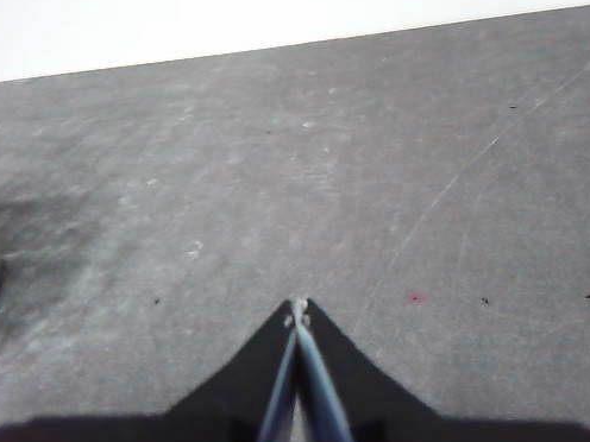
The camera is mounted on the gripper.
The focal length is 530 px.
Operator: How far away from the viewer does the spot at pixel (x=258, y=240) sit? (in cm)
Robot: 37.1 cm.
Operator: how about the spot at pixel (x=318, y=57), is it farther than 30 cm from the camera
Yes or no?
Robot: Yes.
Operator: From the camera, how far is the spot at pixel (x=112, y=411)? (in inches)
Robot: Estimated at 10.7 in.
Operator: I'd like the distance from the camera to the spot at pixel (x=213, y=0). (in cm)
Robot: I'd estimate 74.4 cm.
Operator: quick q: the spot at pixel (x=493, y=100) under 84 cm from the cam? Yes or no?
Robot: Yes.
